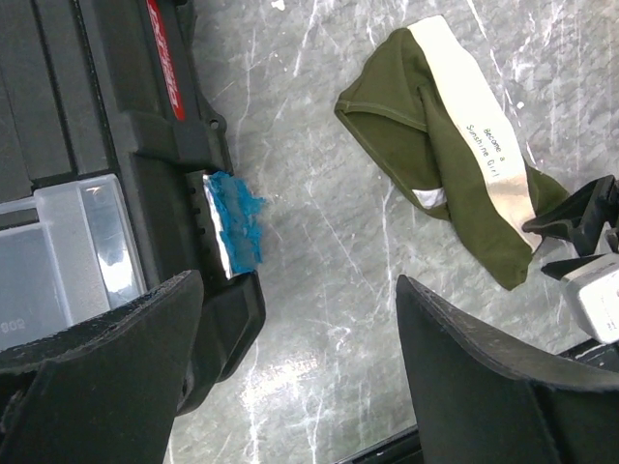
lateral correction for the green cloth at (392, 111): 7.5 centimeters to the right
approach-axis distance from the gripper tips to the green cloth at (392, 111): 25.4 centimeters
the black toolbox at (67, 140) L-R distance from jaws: 10.6 centimeters to the left
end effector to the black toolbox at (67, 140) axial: 6.8 centimeters
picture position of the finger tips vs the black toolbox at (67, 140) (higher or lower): lower
